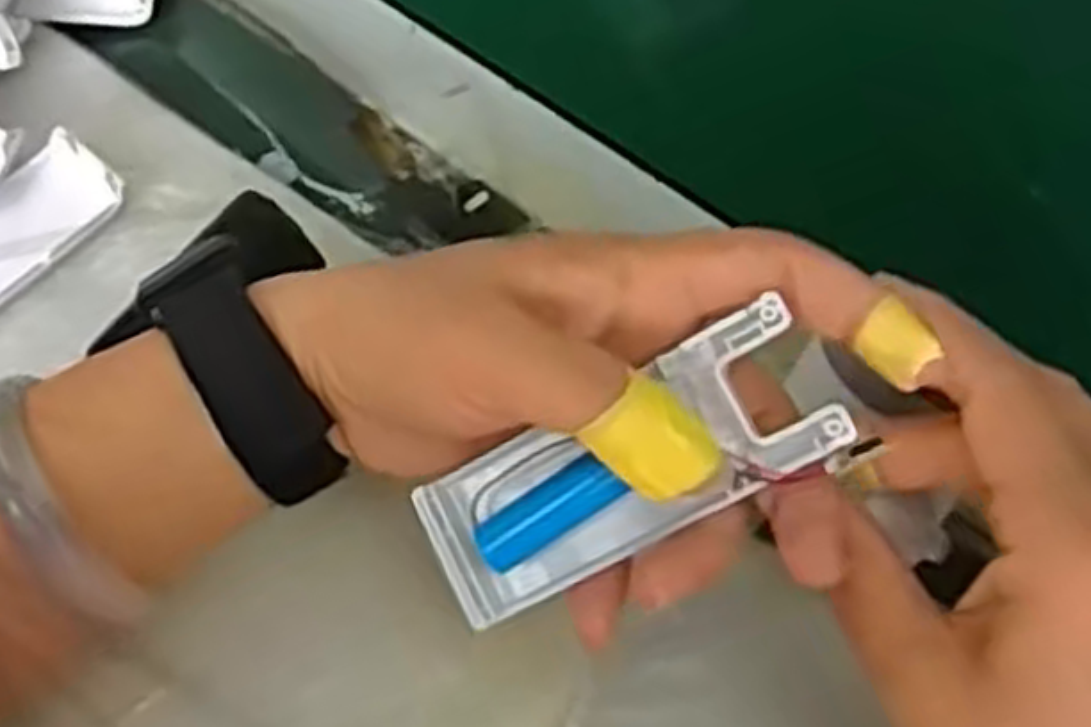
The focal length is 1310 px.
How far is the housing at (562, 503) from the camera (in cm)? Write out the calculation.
Edges: (460, 610), (839, 403)
Real span ≈ 10.7 cm
Span in the image = √((839 − 460)² + (610 − 403)²) = 432 px
Depth = focal length × real span / span in the image = 1310 × 10.7 / 432 = 32.4 cm
